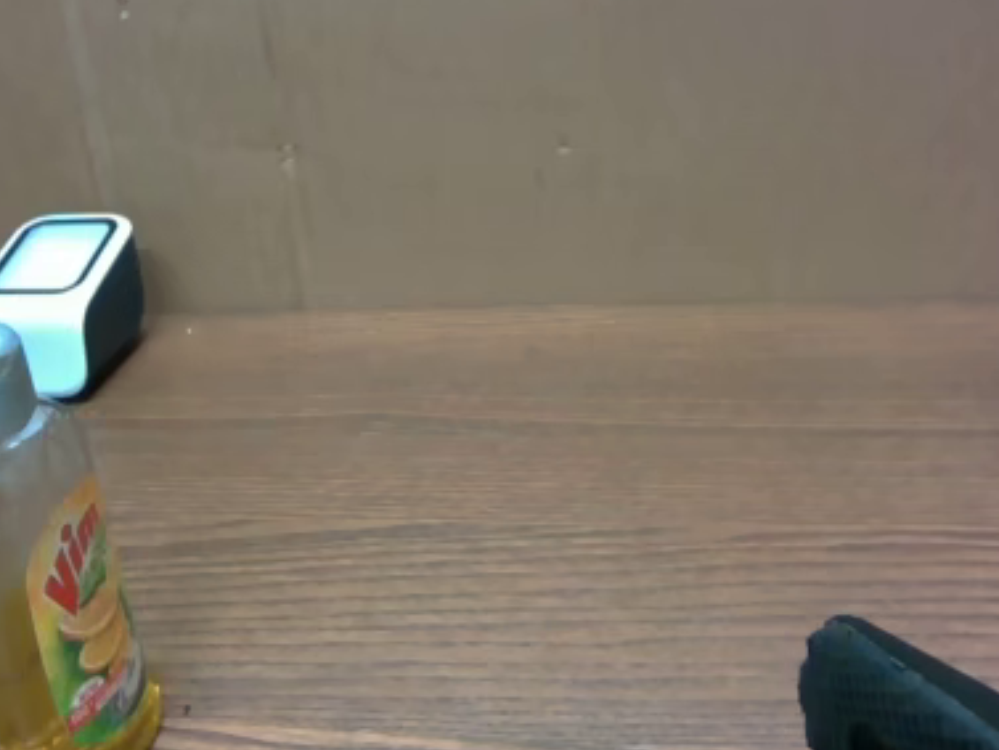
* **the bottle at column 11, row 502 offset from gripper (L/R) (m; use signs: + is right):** -0.11
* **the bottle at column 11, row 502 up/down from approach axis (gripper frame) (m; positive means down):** 0.07
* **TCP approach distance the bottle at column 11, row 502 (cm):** 13
